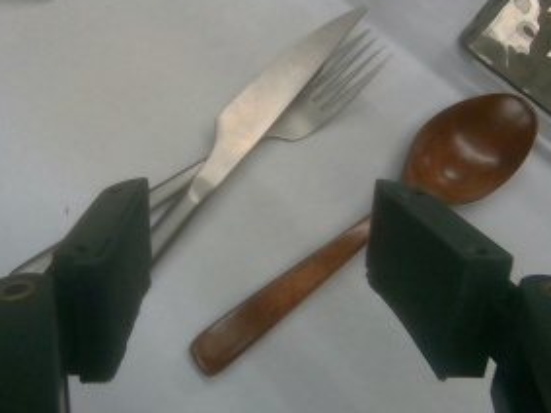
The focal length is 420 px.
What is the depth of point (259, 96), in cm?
19.3
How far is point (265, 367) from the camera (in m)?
0.166
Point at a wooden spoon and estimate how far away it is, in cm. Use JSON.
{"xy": [472, 143], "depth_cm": 18.4}
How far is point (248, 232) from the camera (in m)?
0.184
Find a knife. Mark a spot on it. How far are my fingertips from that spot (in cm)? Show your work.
Where the fingertips would meet: at (254, 211), depth: about 11.2 cm
Knife: at (246, 119), depth: about 19.1 cm
Forward = object depth - fingertip depth = 19.1 - 11.2 = 7.9 cm
Right of the fingertips: about 0.3 cm
Down from the fingertips: about -3.6 cm
Straight-line distance = sqrt(forward^2 + right^2 + down^2) = sqrt(7.9^2 + 0.3^2 + (-3.6)^2) = 8.7 cm
